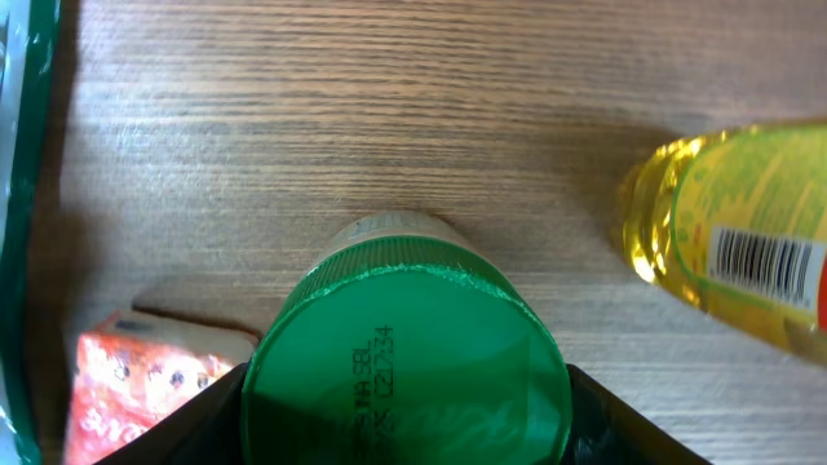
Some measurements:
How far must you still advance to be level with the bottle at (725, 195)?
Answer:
1.7 inches.
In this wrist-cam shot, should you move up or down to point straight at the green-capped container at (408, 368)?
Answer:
Up.
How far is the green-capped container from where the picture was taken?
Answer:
3.0 inches.
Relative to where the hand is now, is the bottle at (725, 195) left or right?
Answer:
Right.
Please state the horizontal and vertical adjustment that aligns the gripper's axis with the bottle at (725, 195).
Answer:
Right: 3.6 inches, up: 1.2 inches.
